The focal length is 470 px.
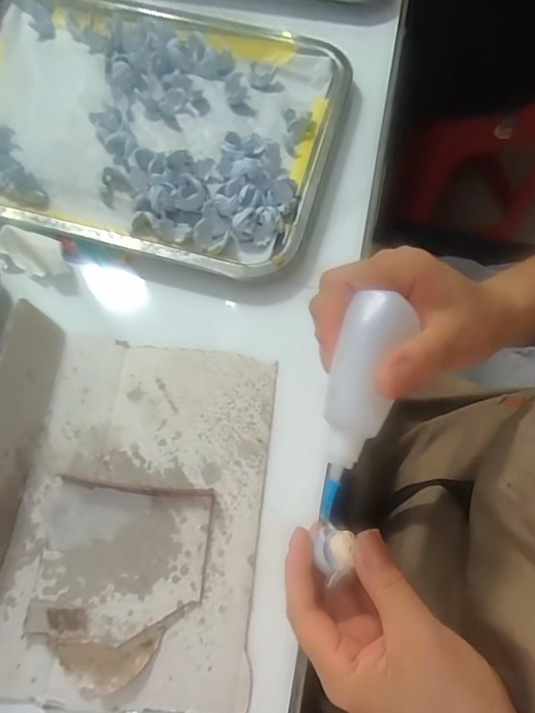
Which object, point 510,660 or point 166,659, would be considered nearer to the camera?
point 510,660

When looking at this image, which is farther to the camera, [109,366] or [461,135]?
[461,135]

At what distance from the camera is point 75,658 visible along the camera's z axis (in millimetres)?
250

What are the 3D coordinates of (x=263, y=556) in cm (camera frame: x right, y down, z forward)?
(-0.3, 12.6, 28.1)

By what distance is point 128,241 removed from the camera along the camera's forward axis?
37.5 cm

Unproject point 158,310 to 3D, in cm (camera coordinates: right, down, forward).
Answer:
(-8.5, -3.3, 37.7)

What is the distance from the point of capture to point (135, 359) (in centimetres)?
34.4

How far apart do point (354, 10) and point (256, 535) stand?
0.499 meters

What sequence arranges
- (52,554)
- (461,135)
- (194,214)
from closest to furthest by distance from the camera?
(52,554), (194,214), (461,135)

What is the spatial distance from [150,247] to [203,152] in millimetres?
111

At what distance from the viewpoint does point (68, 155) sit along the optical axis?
0.426 meters

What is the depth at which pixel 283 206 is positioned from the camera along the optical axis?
15.70 inches

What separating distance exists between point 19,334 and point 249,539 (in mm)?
196

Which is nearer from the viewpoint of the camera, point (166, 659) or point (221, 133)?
point (166, 659)

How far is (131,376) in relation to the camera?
0.337 metres

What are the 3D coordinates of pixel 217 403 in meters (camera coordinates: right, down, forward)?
(-0.035, 0.035, 0.330)

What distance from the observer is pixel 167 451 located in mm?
313

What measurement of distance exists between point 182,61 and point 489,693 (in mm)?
524

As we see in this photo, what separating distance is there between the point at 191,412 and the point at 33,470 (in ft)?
0.362

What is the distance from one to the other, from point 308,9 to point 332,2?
0.023 meters

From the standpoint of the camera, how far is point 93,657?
25.0cm

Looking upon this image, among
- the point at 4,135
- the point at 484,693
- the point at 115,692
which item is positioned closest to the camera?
the point at 484,693

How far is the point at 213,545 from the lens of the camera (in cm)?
28.4
